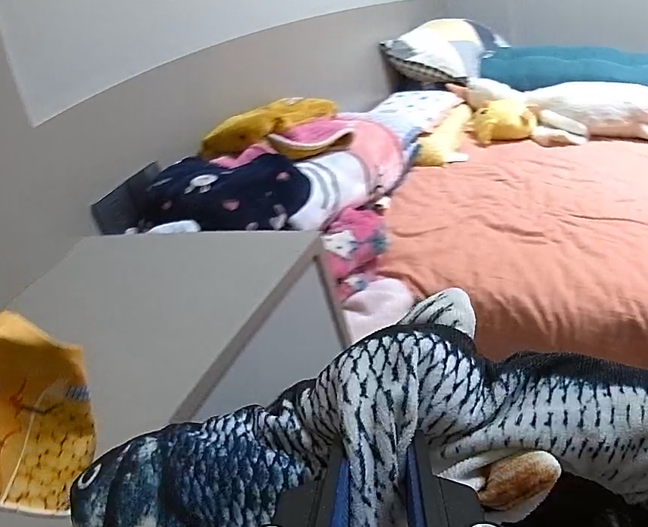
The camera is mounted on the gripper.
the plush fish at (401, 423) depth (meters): 0.107
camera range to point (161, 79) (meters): 0.850
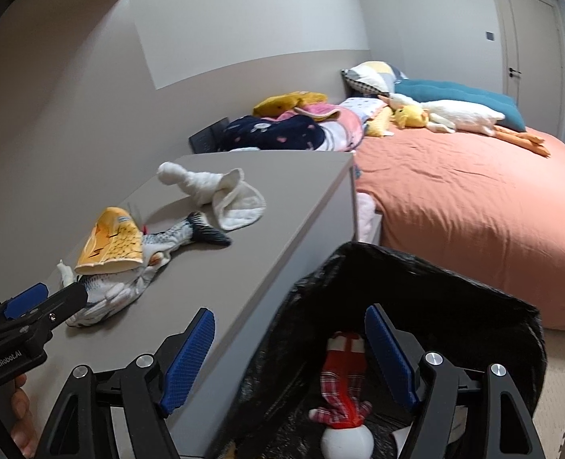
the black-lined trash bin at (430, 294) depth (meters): 0.272
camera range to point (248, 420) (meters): 0.221
